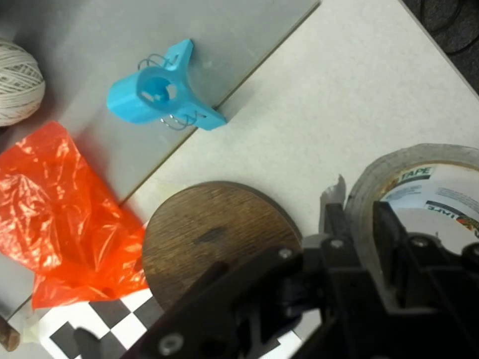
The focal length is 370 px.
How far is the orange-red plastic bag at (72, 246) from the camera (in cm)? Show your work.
True span ≈ 18.4 cm
Edge pixels: (2, 154), (114, 300)
Span in pixels = √((114 - 2)² + (300 - 154)²) = 184 px
Depth = focal length · true span / span in pixels = 370 · 18.4 / 184 = 37.0 cm
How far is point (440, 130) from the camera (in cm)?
29.1
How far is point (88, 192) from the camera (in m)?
0.358
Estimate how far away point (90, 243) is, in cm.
37.5
